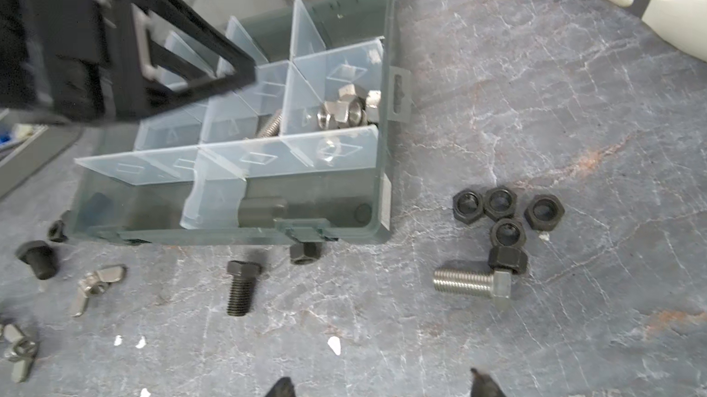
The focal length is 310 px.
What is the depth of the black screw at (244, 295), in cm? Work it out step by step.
True size: about 4.2 cm
Opposite edges: (244, 315), (245, 261)
Size in pixels = sqrt((245 - 244)^2 + (315 - 261)^2) = 54 px
Depth = focal length * true size / size in pixels = 310 * 4.2 / 54 = 24.1 cm
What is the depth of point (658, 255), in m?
0.186
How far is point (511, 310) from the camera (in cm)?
20.1
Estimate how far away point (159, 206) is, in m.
0.319
